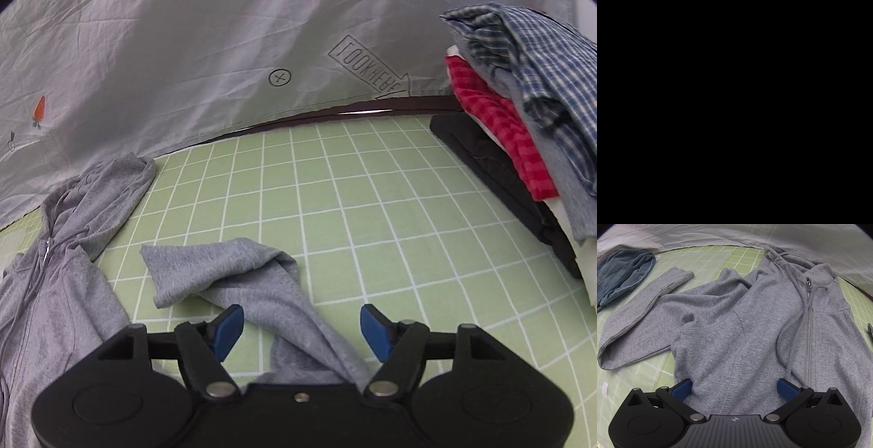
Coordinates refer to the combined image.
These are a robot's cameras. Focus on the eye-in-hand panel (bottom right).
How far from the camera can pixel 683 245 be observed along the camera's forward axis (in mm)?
333

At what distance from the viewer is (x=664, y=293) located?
0.684 feet

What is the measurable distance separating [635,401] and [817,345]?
227 mm

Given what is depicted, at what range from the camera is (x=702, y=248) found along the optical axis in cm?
32.4

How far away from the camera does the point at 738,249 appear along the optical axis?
309mm

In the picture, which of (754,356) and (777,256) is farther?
(777,256)

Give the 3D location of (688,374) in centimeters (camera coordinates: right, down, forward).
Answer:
(-5.1, 2.9, 13.6)

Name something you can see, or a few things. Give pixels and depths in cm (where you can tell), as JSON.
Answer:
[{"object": "small white scrap", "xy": [604, 388]}, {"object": "grey zip-up hoodie", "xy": [735, 331], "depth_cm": 15.6}, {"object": "blue denim garment", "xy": [620, 275]}, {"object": "green grid mat", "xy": [704, 256], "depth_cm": 29.0}]

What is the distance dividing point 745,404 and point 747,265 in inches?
11.66

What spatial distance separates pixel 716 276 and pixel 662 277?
0.142m

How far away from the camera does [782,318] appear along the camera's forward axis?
152 mm

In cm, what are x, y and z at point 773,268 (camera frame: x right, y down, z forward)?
(8.2, -16.7, 22.2)

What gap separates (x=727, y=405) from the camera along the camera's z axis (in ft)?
0.364

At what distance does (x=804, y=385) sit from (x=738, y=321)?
0.118m

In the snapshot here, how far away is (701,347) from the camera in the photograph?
0.145 metres

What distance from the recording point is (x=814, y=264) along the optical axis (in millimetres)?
260

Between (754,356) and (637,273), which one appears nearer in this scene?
(754,356)

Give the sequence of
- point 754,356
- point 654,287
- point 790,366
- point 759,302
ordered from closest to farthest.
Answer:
point 754,356 → point 790,366 → point 759,302 → point 654,287
